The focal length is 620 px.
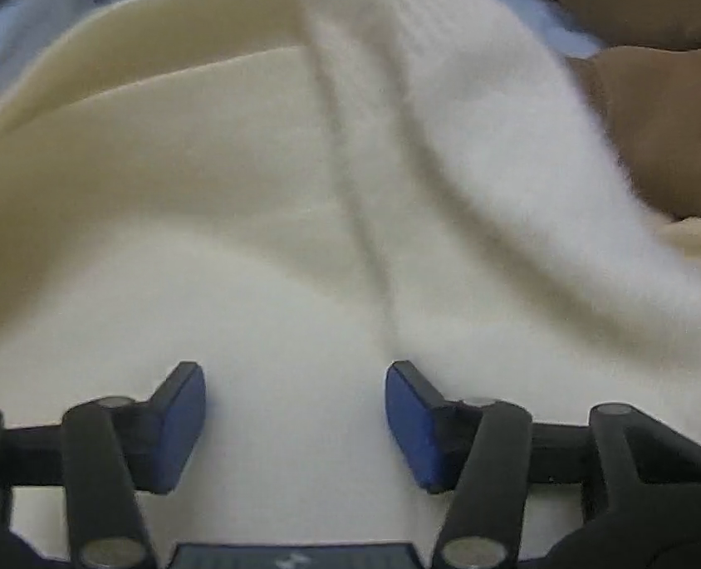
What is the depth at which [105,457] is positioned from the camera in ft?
0.249

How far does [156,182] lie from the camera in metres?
0.171

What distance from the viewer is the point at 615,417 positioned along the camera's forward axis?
0.088 metres

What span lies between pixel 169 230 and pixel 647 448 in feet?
0.456

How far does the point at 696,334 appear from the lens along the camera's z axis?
11.4 cm

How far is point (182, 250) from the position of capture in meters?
0.172

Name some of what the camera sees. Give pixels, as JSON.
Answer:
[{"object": "cream sweater", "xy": [253, 231]}]

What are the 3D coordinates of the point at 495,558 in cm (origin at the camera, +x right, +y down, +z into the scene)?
(1.6, 2.9, 5.9)

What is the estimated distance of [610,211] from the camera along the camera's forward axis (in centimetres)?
13.1

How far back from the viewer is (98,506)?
6.5 cm

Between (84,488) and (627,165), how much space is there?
224 millimetres

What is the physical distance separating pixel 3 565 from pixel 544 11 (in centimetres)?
38.1

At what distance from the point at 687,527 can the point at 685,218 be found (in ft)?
0.625

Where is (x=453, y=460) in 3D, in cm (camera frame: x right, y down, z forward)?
(1.7, 2.9, 9.7)

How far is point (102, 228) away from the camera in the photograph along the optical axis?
6.71 inches
